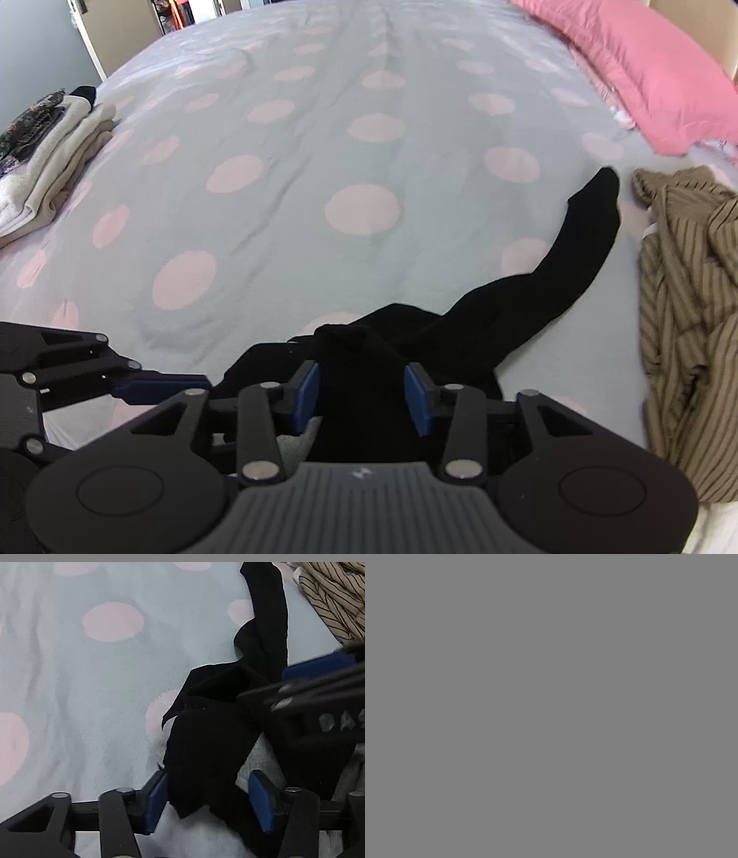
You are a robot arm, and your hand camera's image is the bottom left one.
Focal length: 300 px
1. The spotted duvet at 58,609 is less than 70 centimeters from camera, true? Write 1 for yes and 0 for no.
1
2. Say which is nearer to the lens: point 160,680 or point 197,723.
Point 197,723
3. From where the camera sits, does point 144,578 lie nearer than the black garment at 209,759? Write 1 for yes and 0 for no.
0
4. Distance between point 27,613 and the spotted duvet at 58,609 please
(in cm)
4.1 centimeters
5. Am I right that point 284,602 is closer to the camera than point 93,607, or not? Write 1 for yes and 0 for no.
0
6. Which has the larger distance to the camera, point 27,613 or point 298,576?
Point 298,576
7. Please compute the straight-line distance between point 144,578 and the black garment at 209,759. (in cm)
29.9 centimeters
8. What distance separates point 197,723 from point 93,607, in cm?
23.2 centimeters
